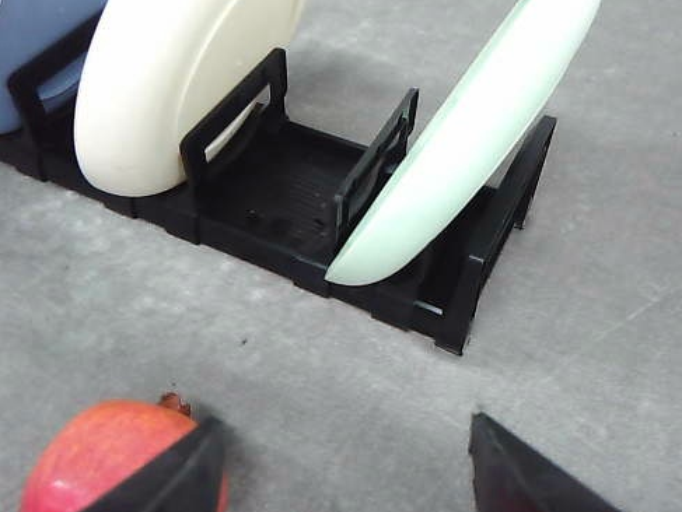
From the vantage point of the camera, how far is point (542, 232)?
400mm

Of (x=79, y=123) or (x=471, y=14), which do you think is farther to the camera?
(x=471, y=14)

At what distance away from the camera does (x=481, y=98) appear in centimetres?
22.5

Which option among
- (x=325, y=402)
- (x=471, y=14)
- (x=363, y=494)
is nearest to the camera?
(x=363, y=494)

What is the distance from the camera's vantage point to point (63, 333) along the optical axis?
13.87 inches

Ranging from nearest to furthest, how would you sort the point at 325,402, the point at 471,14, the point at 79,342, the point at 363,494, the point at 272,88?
the point at 363,494 < the point at 325,402 < the point at 79,342 < the point at 272,88 < the point at 471,14

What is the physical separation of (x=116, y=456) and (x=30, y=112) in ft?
0.839

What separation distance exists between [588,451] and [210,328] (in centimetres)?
20.8

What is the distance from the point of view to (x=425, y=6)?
57.7 centimetres

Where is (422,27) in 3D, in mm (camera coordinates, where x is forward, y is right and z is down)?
(556, 70, -197)

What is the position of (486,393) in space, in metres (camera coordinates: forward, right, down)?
(0.327, 0.076, 0.072)

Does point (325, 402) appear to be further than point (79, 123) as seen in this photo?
Yes

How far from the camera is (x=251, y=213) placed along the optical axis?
403 mm

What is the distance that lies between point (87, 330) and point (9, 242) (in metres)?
0.091

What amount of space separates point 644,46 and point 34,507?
54.4 cm

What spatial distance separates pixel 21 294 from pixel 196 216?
11.0 centimetres

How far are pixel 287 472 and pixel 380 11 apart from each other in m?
0.423

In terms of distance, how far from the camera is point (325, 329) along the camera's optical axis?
1.160ft

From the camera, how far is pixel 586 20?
9.69 inches

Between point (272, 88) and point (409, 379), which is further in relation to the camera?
point (272, 88)

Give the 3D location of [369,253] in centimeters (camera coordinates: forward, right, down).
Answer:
(26.0, 1.2, -0.1)

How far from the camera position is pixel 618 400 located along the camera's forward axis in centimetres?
32.4

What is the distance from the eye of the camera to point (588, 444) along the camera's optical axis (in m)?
0.309
